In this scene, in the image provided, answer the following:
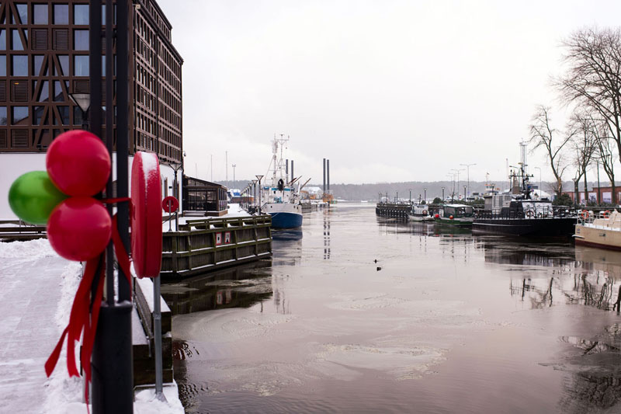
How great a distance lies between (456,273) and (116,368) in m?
22.8

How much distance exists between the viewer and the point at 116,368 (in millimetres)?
4621

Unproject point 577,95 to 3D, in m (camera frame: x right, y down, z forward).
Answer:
(19.96, -8.34, 42.59)

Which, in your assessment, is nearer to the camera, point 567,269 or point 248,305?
point 248,305

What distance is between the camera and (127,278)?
15.8 feet

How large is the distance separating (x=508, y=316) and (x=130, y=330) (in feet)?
45.0

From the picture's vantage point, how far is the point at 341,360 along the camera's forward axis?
38.5 ft

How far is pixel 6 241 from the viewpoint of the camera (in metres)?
27.0

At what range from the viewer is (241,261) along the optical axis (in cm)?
2819

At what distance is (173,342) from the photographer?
43.2 feet

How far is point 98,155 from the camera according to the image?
13.6ft

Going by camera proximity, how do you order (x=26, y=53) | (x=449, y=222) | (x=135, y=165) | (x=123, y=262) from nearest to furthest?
(x=123, y=262), (x=135, y=165), (x=26, y=53), (x=449, y=222)

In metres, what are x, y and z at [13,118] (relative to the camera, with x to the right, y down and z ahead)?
(-24.58, -7.33, 47.25)

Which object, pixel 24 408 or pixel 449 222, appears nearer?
pixel 24 408

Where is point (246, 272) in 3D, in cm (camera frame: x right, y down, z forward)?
(-286, 292, 2552)

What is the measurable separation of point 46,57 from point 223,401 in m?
46.0

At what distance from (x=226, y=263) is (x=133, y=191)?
20660 mm

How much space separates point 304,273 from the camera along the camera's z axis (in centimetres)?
2608

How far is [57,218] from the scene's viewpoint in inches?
161

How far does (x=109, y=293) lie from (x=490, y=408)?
689cm

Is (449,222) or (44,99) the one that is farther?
(449,222)

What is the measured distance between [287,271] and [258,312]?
9.62m

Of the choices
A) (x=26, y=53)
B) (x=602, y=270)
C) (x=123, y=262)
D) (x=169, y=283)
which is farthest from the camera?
(x=26, y=53)
